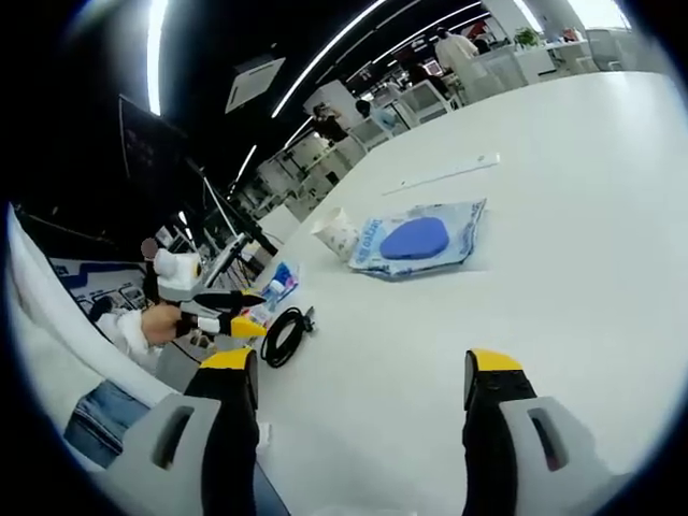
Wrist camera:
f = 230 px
Q: what is distance between the spot at (269, 205) and the spot at (544, 274)
Report lengths in millimeters. Roughly is fine.
A: 5584 millimetres.
Q: How far is the spot at (456, 253) from the spot at (380, 139)? Report lengths in millimeters. Roughly is fine.
A: 2979 millimetres.
Q: what's the real distance the spot at (483, 82) to the spot at (526, 327)
Report lengths in millimeters. Roughly is fine.
A: 1579 millimetres.
Q: Camera distance of the spot at (456, 253)? Report lengths in millimeters. Roughly is fine.
A: 239 millimetres.
Q: Need the farther of the spot at (252, 168) and the spot at (526, 327) from the camera.
A: The spot at (252, 168).
Q: Depth to the spot at (380, 139), please. Report lengths in millimeters. Roughly is fine.
A: 2793 millimetres.
Q: In this picture, how far from the camera is the spot at (483, 82)? Report lengths in millimeters. Roughly is fine.
A: 977 millimetres.
